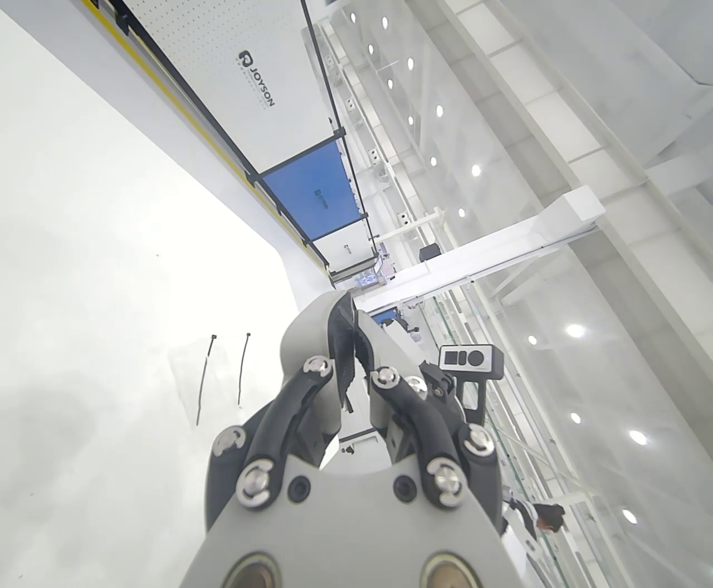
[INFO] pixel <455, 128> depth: 13ft
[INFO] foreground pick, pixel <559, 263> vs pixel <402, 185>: pixel <559, 263>
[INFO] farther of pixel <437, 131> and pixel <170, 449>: pixel <437, 131>
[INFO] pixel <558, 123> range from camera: 8ft
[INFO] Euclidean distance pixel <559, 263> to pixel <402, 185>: 10ft
